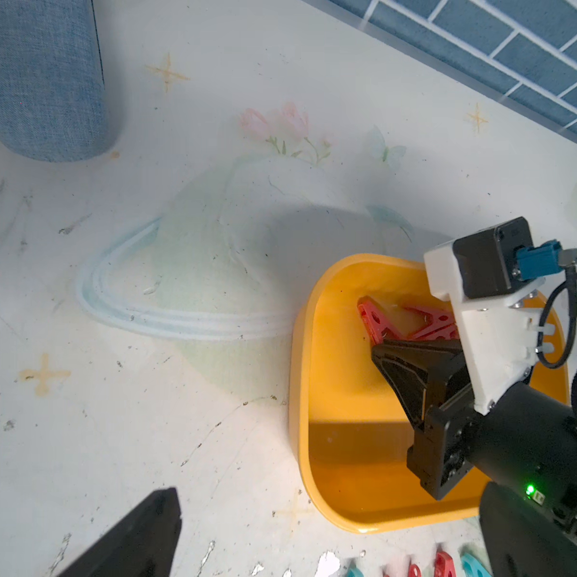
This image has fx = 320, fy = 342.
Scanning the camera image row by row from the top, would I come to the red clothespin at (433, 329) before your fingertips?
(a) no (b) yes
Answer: b
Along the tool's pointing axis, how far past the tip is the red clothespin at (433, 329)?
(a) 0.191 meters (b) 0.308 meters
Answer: a
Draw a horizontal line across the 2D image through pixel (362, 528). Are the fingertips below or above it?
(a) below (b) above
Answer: b
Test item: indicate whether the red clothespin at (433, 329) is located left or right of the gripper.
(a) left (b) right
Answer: b
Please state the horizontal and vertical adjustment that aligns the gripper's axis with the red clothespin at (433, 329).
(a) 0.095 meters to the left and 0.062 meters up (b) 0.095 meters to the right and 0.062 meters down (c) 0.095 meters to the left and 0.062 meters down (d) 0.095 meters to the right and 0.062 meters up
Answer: b
